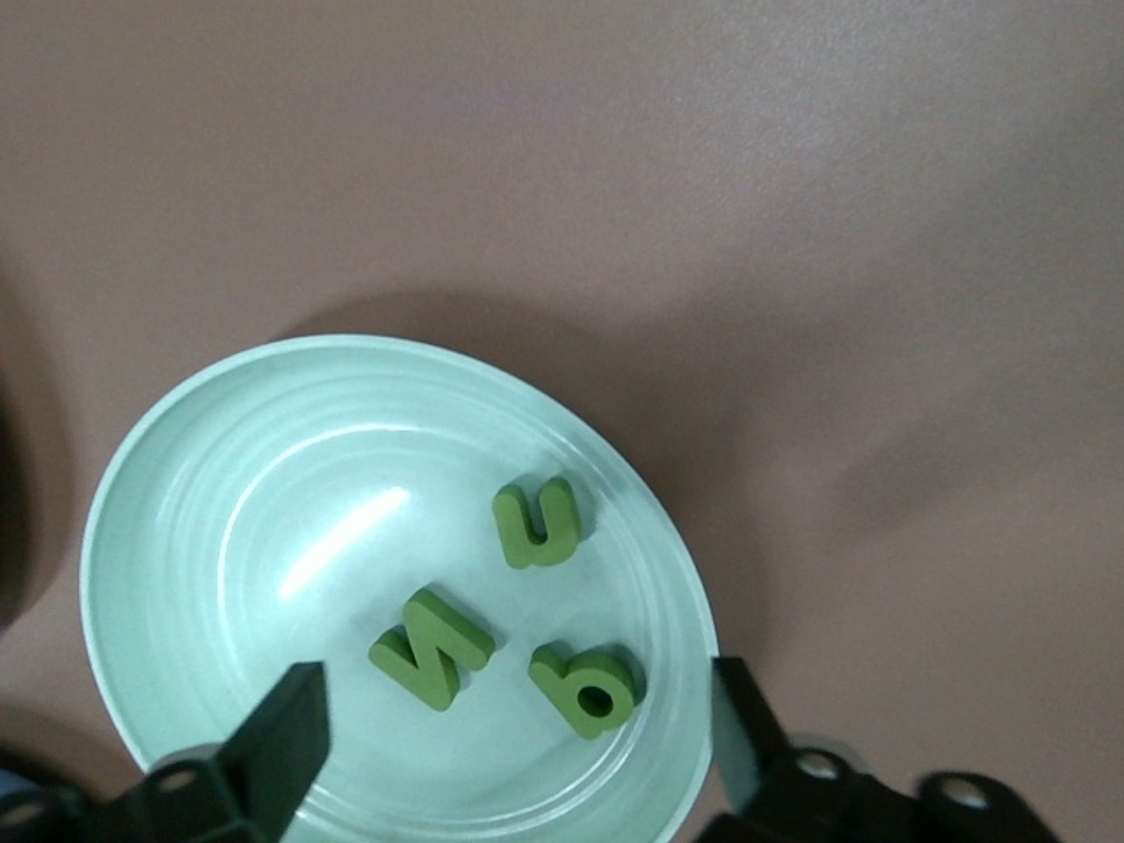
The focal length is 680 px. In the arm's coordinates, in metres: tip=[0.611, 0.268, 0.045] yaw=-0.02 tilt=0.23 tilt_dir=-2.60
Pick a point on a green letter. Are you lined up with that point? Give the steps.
Green letter: pixel (443, 636)
Where the gripper would land: (557, 584)
Error right in the picture: about -0.035 m
Error up in the picture: about -0.017 m
Picture right, in the arm's axes = (cos(yaw), sin(yaw)) = (cos(-0.02), sin(-0.02)) = (1.000, -0.020)
Picture up, in the arm's axes = (-sin(yaw), cos(yaw)) = (0.020, 1.000)
Move = error right * picture right + error up * picture up = -0.035 * (1.000, -0.020) + (-0.017) * (0.020, 1.000) = (-0.035, -0.016) m
Goal = tip + move = (0.611, 0.268) + (-0.035, -0.016) = (0.576, 0.252) m
Distance to move = sqrt((-0.035)^2 + (-0.016)^2) = 0.038 m
Lined up (within 0.02 m)? 0.038 >= 0.02, so no
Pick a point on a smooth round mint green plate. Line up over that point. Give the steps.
Smooth round mint green plate: pixel (313, 482)
Where the gripper would land: (557, 584)
Error right in the picture: about -0.078 m
Error up in the picture: about 0.029 m
Picture right, in the arm's axes = (cos(yaw), sin(yaw)) = (cos(-0.02), sin(-0.02)) = (1.000, -0.020)
Picture up, in the arm's axes = (-sin(yaw), cos(yaw)) = (0.020, 1.000)
Move = error right * picture right + error up * picture up = -0.078 * (1.000, -0.020) + 0.029 * (0.020, 1.000) = (-0.077, 0.031) m
Goal = tip + move = (0.611, 0.268) + (-0.077, 0.031) = (0.534, 0.299) m
Distance to move = sqrt((-0.077)^2 + 0.031^2) = 0.083 m
Lined up before moving (within 0.02 m)? 0.083 >= 0.02, so no
